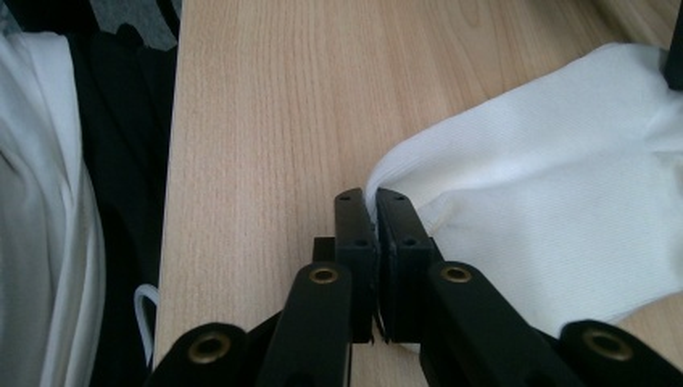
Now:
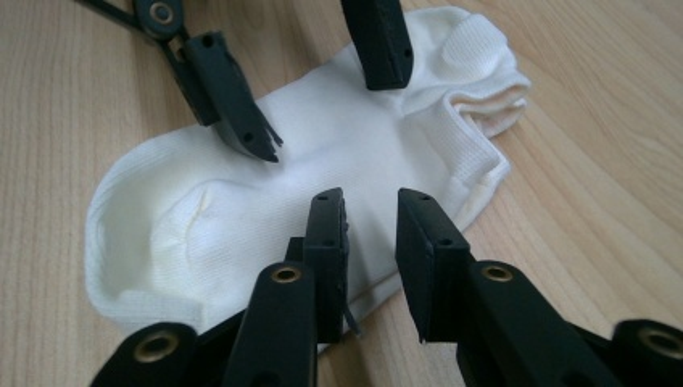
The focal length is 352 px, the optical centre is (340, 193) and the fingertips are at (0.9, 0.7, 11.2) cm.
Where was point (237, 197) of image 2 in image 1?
[480, 210]
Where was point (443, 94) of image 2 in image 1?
out of view
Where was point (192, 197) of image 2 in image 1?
[439, 203]
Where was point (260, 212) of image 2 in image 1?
[500, 226]
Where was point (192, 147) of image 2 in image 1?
[446, 153]
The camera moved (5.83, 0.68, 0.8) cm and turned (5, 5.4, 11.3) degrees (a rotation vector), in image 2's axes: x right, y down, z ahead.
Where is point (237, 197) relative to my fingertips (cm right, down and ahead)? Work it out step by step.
Same point in image 1: (480, 210)
Lens distortion: small
Without the rotation = (480, 210) rotated by (-5, -5.4, -11.3) degrees = (447, 216)
Shift in x = 447 - 237 = 210 px
Pixels from centre = 447 - 340 = 107 px
Depth = (focal length · move right - pixels from centre · move ahead) / shift = (352 · 5.83 - 107 · 0.8) / 210 = (2052.16 - 85.6) / 210 = 1966.56 / 210 = 9.4 cm
Right of the camera = (x - centre x) · depth / focal length = (237 - 340) · 9.4 / 352 = -2.8 cm
Down from the camera = (y - centre y) · depth / focal length = (197 - 193) · 9.4 / 352 = 0.1 cm
From the fingertips = (right, down, depth) - fingertips = (-2.8, 0.1, 9.4) - (0.9, 0.7, 11.2) = (-3.7, -0.6, -1.8) cm
Between the fingers? maybe
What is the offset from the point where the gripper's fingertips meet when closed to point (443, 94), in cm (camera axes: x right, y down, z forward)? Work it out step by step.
Same point in image 1: out of view, so can't triangulate
Depth ≈ 12.0 cm
Right of the camera = (x - centre x) · depth / focal length = (443 - 340) · 12.0 / 352 = 3.5 cm
Down from the camera = (y - centre y) · depth / focal length = (94 - 193) · 12.0 / 352 = -3.4 cm
From the fingertips = (right, down, depth) - fingertips = (3.5, -3.4, 12.0) - (0.9, 0.7, 11.2) = (2.6, -4.1, 0.8) cm
Between the fingers? no
